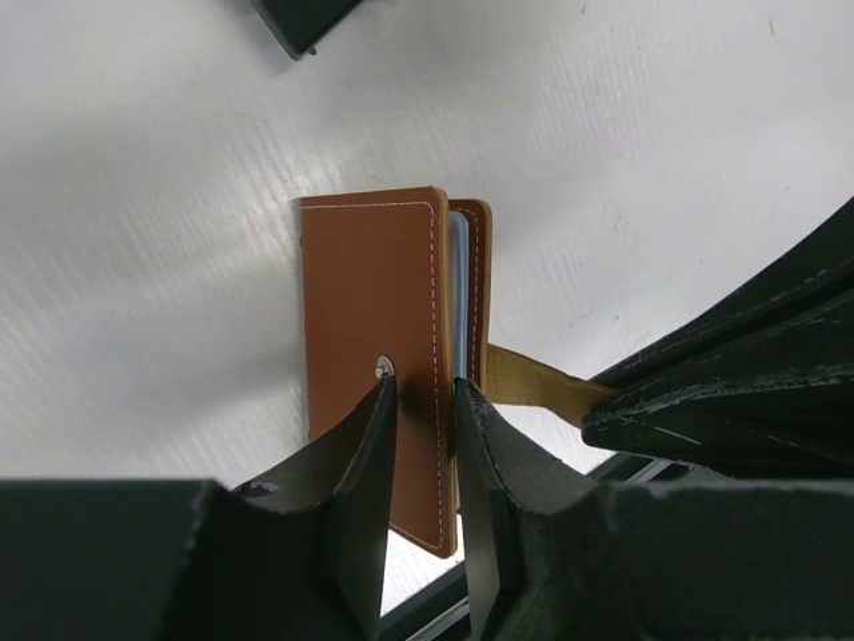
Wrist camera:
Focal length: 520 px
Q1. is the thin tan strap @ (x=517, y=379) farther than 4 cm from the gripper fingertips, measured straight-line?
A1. No.

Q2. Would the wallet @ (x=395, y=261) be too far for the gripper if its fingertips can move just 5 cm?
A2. No.

